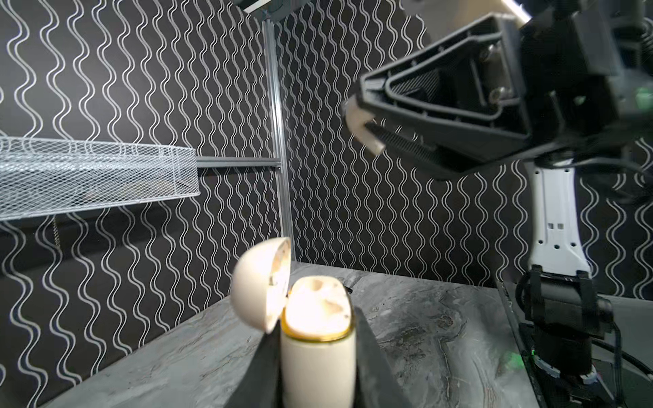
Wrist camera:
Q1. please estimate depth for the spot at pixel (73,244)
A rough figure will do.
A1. approx. 47 centimeters

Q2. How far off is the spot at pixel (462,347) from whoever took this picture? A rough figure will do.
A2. approx. 43 centimeters

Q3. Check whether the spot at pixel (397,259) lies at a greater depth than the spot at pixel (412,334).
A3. yes

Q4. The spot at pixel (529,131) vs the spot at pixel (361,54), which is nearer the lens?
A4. the spot at pixel (529,131)

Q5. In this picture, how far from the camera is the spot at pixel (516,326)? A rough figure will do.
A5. approx. 47 centimeters

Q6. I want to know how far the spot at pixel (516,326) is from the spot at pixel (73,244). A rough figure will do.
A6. approx. 92 centimeters

